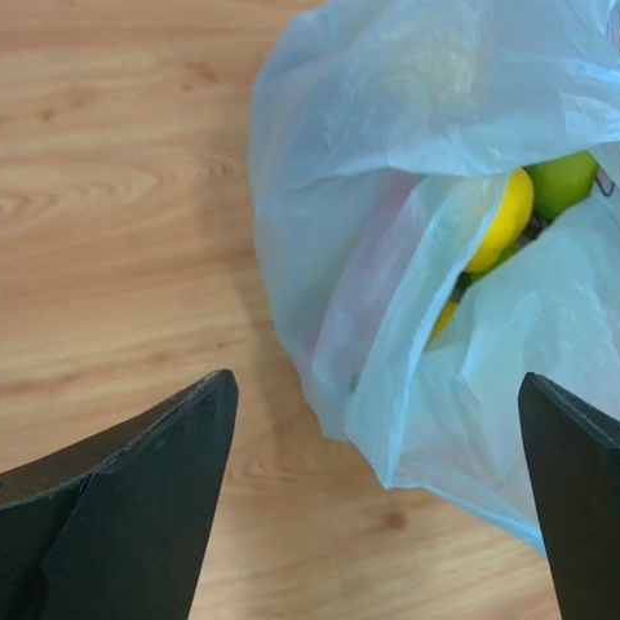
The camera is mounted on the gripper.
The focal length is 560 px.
If someone wants to set a spoon beside the glossy yellow fruit at 514,222 on the same side as the gripper, which side, right or left, in the camera's view should they use?
Left
If I add a logo on one half, which half keeps it off the part of the bag at 423,93, right or left?
Left
